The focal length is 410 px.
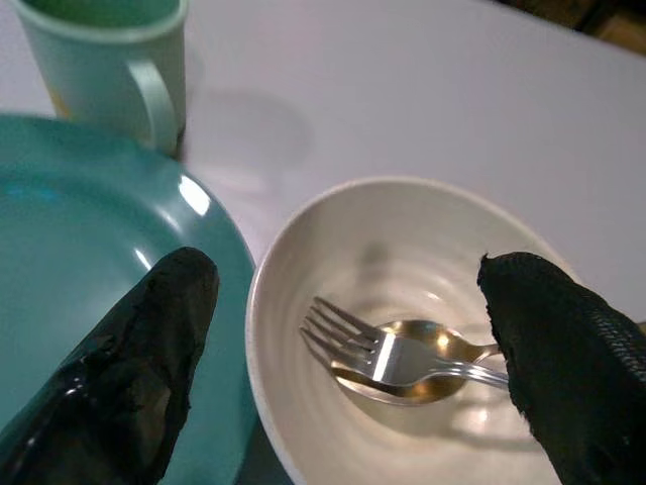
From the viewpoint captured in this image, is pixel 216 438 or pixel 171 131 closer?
pixel 216 438

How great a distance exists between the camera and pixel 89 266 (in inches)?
7.37

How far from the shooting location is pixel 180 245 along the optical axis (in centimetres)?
19.8

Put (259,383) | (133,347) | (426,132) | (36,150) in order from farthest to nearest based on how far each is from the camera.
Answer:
1. (426,132)
2. (36,150)
3. (259,383)
4. (133,347)

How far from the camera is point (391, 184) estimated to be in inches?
7.50

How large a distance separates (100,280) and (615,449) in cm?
19.2

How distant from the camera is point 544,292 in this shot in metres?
0.08

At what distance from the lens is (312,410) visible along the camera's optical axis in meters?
0.16

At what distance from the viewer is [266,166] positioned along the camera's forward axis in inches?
9.75

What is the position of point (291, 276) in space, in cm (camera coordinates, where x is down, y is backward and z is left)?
(1.6, -17.6, 1.4)

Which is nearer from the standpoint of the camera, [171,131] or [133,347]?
[133,347]

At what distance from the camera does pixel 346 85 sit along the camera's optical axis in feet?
1.03

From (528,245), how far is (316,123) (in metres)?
0.16

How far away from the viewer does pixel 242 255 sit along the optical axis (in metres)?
0.19

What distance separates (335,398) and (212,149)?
156 mm

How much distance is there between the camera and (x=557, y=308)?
0.245 feet

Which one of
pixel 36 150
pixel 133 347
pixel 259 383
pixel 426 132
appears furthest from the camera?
pixel 426 132

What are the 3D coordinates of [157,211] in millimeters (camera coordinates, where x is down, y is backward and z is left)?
(-13, -202, 82)

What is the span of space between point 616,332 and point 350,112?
25.9 cm

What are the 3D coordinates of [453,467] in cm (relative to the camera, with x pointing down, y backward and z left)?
(9.3, -16.5, -5.3)

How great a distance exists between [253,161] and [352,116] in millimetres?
91

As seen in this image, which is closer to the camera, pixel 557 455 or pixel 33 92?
pixel 557 455
